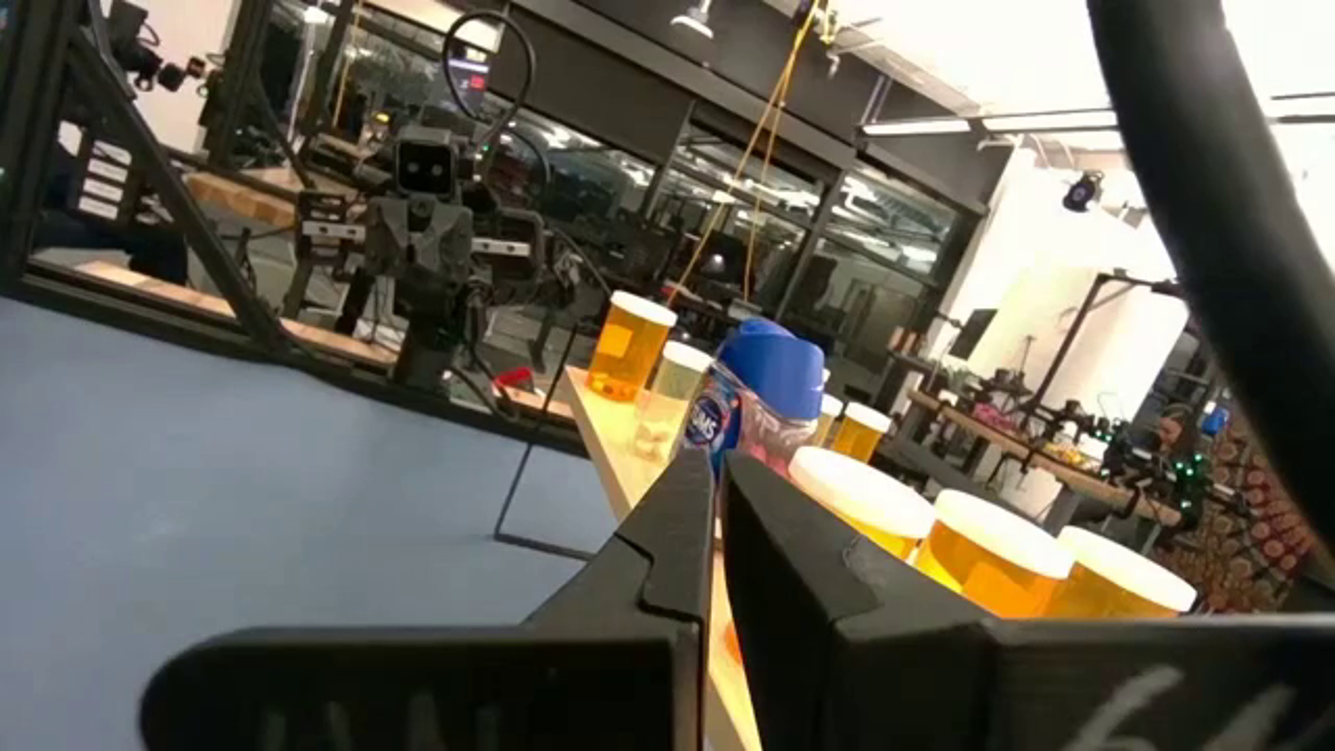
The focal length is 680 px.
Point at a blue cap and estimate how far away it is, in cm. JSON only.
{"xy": [777, 364], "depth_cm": 29.0}
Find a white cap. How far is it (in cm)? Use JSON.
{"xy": [1129, 570], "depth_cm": 25.7}
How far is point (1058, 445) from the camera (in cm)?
301.3
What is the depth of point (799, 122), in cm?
399.3
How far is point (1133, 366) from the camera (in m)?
3.133
